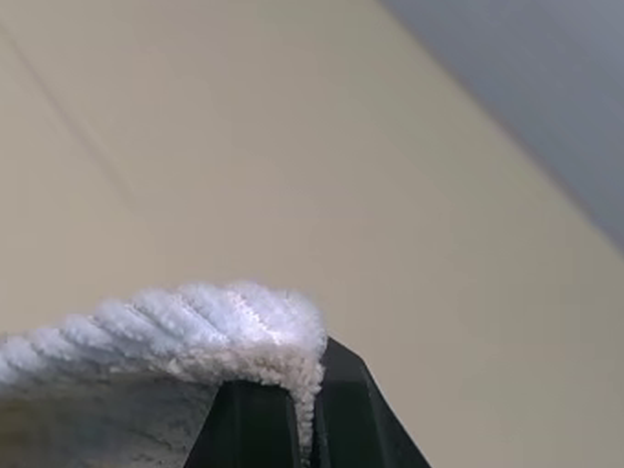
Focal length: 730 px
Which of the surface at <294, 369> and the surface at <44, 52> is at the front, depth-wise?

the surface at <294, 369>

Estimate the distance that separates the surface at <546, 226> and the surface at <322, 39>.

32.3 cm

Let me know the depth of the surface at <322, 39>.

84.7 cm

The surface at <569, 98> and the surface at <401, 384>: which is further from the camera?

the surface at <569, 98>

